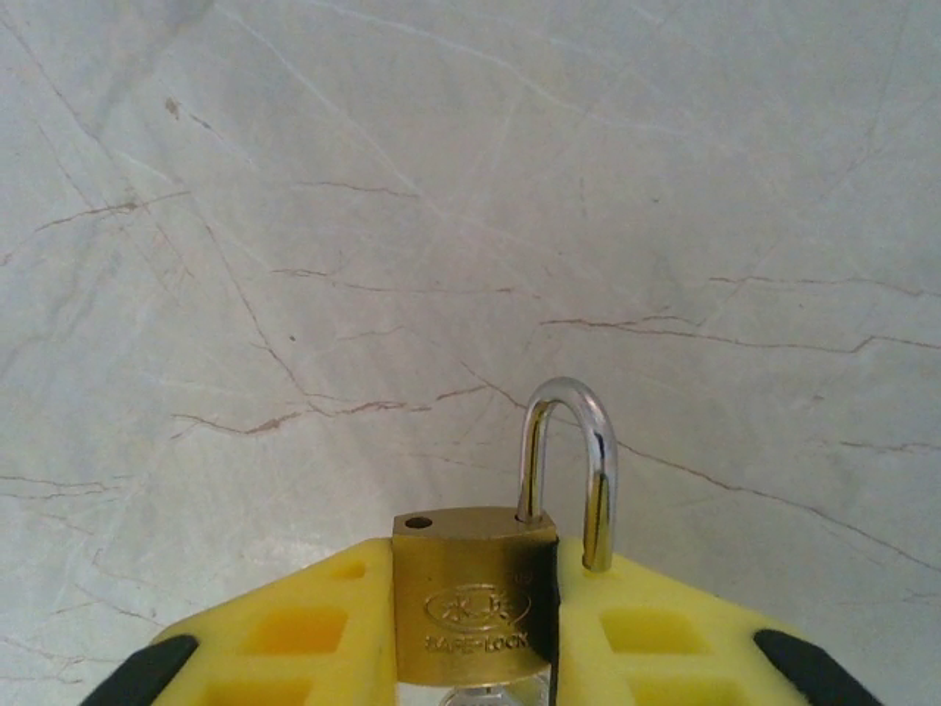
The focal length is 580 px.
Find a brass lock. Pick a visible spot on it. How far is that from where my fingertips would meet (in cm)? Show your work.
Where the fingertips would meet: at (472, 573), depth ~ 9.3 cm
Brass lock: at (475, 592), depth ~ 8.2 cm
Ahead = object depth - fingertip depth = 8.2 - 9.3 = -1.1 cm
Right of the fingertips ~ 0.0 cm
Down from the fingertips ~ -0.1 cm
Total distance = sqrt(ahead**2 + right**2 + down**2) = sqrt((-1.1)**2 + 0.0**2 + (-0.1)**2) = 1.1 cm
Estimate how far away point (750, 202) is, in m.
0.091
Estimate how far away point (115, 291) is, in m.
0.122
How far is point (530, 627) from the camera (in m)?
0.084
